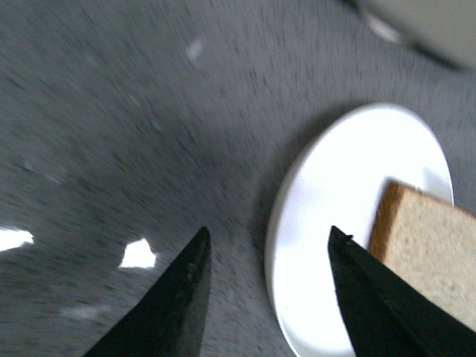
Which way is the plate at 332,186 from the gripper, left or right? Right
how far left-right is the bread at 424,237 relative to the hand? Right: 12.3 centimetres
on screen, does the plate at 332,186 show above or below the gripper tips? Above
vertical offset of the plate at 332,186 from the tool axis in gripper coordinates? Down: 3.0 centimetres
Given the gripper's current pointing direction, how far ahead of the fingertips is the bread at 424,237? About 8.3 centimetres
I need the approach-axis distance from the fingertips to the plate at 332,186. About 8.5 centimetres
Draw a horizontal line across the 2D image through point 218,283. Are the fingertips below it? No
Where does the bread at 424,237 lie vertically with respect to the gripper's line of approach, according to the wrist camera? Down: 7.2 centimetres
